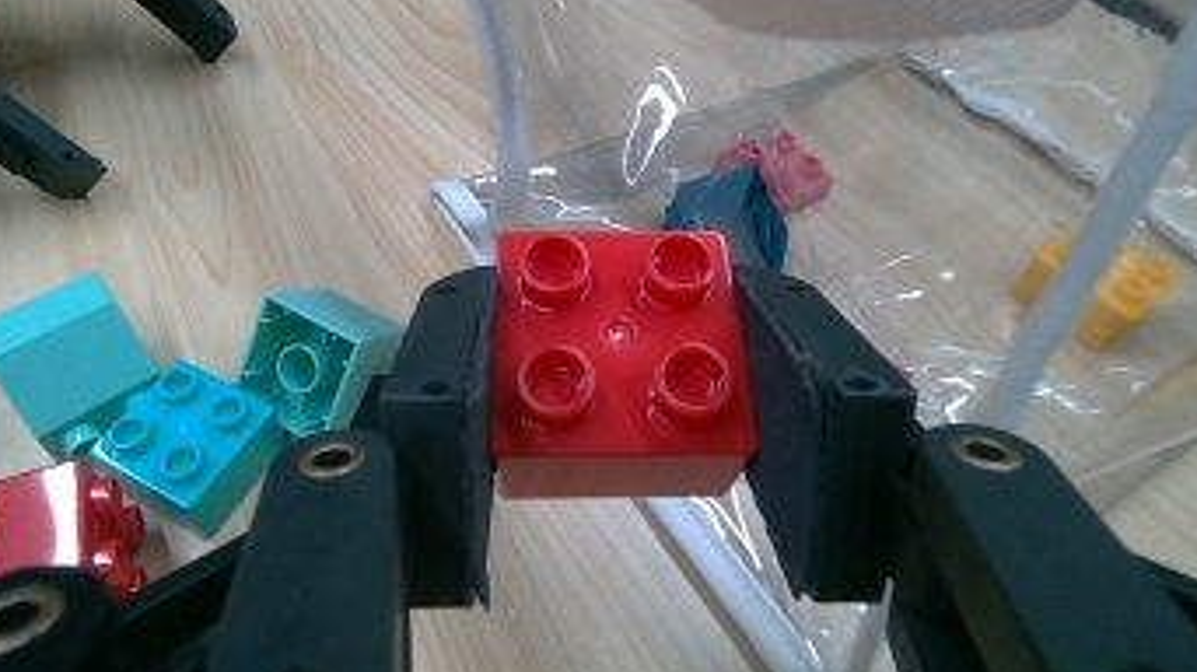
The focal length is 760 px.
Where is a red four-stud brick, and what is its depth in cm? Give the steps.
Location: (617, 365)
Edges: (624, 232), (624, 495)
Size in pixels = 495 - 232 = 263 px
Real size ≈ 3.6 cm
Depth = focal length · real size / size in pixels = 760 · 3.6 / 263 = 10.4 cm
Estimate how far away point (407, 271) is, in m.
0.252
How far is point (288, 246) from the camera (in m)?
0.256
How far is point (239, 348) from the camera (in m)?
0.227
